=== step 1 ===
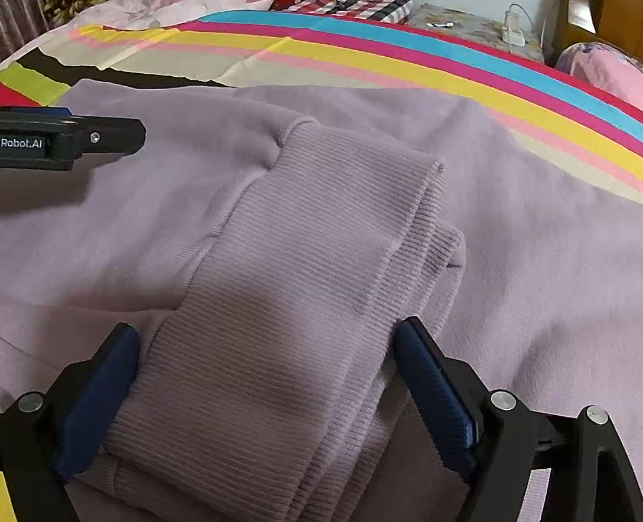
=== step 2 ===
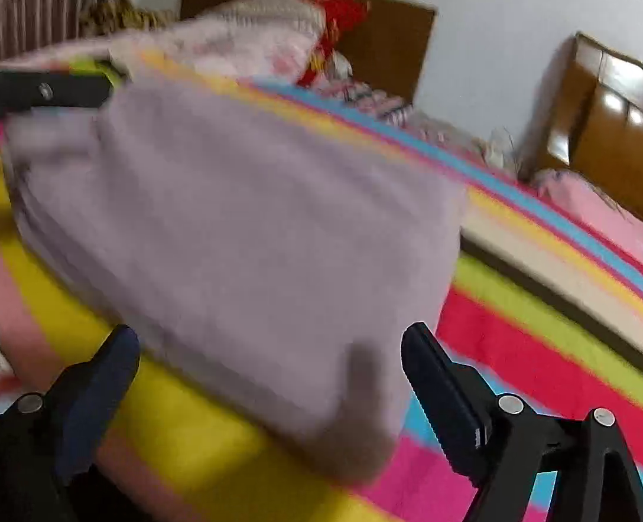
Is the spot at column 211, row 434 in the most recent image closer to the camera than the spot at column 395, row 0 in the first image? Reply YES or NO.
YES

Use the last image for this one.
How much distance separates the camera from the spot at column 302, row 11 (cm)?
118.6 cm

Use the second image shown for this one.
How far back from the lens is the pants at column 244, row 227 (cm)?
19.2 cm

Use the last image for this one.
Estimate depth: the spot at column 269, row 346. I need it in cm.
14.1 cm

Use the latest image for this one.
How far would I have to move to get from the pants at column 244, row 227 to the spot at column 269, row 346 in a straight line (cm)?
7.6 cm

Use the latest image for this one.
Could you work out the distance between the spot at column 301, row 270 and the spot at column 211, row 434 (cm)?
8.8 cm

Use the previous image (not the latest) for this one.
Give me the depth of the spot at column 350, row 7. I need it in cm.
102.3 cm

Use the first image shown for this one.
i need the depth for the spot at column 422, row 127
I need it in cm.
18.9 cm

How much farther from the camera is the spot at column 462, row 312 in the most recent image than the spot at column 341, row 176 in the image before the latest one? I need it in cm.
12.5 cm

